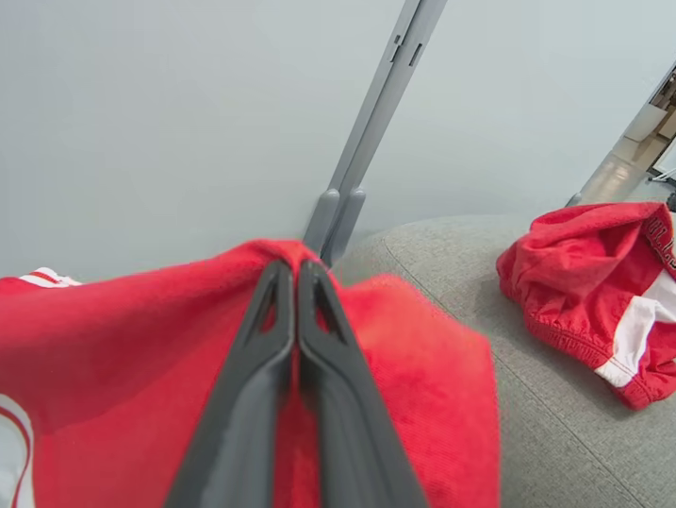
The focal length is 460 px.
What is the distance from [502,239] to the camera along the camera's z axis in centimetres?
56.6

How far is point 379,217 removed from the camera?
933 mm

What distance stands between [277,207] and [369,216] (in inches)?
9.04

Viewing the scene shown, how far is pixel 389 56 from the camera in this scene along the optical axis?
693 millimetres

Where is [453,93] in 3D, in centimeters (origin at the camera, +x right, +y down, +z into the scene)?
(19.8, -27.9, 82.6)

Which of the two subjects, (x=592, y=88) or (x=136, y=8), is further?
(x=592, y=88)

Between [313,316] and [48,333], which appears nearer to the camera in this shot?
[313,316]

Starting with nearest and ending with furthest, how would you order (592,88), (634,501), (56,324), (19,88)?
(56,324) → (634,501) → (19,88) → (592,88)

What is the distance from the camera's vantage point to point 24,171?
46.2 cm

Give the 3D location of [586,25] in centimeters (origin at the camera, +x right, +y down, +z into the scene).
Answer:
(47.6, -43.8, 92.9)

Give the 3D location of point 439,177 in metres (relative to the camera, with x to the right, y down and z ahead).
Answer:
(0.205, -0.157, 0.968)

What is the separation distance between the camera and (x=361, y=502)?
0.06m

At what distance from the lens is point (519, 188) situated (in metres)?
1.22

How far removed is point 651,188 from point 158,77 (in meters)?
3.72

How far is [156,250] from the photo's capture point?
2.120 ft

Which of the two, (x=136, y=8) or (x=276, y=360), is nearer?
(x=276, y=360)

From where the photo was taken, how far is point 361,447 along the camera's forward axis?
6.3 cm

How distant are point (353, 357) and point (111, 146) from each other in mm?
525

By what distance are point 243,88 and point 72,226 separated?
0.906 ft

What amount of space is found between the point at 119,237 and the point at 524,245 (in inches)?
19.09

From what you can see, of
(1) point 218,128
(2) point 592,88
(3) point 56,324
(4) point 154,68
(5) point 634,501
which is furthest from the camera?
(2) point 592,88

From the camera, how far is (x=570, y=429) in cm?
38.0

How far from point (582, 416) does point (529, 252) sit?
135 mm
